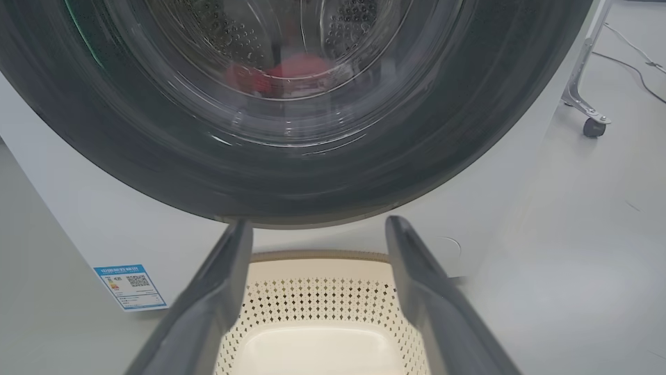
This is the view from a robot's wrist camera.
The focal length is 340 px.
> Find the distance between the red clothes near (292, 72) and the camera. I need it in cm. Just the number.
36.4
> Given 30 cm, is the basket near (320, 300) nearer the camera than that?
No.
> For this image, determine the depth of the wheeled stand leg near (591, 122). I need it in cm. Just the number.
92.7
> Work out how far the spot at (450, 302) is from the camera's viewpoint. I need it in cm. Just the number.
6.8
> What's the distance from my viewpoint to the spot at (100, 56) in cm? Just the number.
25.3
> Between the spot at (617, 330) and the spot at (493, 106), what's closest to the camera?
spot at (493, 106)
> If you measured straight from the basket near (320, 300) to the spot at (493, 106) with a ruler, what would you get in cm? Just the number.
31.8
